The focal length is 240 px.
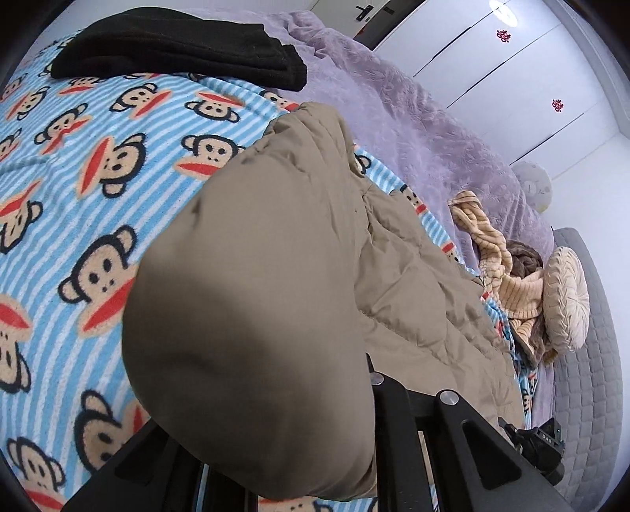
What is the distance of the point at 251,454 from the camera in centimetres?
4.4

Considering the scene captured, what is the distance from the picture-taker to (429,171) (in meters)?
0.608

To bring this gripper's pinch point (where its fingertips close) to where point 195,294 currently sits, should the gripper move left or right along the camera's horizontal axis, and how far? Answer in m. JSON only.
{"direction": "left", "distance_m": 0.026}

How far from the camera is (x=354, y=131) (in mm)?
431

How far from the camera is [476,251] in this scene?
0.602m

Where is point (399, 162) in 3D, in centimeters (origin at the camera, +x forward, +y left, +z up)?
(48.7, -18.4, 23.9)

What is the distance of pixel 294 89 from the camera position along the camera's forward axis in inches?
15.16

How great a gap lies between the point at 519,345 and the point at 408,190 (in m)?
0.574

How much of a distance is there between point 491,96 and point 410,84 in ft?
4.692

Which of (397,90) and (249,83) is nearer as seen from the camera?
(249,83)

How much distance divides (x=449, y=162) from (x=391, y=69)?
382 millimetres

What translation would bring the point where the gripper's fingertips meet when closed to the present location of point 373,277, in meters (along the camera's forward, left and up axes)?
(0.042, -0.041, 0.029)

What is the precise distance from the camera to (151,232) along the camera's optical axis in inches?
6.47

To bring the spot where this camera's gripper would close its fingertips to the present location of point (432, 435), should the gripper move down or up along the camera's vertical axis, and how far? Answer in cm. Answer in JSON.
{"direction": "down", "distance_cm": 2.0}

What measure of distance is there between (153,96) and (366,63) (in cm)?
71.1

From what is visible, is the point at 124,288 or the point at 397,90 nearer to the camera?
the point at 124,288

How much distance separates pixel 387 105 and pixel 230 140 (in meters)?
0.638

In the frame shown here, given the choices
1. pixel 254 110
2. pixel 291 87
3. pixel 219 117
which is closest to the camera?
pixel 219 117

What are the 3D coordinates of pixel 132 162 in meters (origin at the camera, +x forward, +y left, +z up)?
(0.164, 0.175, 0.102)

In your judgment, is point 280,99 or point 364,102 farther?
point 364,102

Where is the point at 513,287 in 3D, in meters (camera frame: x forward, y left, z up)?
(0.529, -0.562, -0.051)

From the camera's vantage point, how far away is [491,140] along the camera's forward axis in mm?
1457

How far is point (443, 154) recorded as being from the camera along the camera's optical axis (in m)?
0.671

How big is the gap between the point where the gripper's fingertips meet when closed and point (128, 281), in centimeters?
14.5

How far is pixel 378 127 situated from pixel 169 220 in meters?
0.539

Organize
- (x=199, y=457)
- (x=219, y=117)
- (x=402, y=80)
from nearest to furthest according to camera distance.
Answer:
(x=199, y=457) → (x=219, y=117) → (x=402, y=80)

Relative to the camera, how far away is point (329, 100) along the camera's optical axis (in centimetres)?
44.0
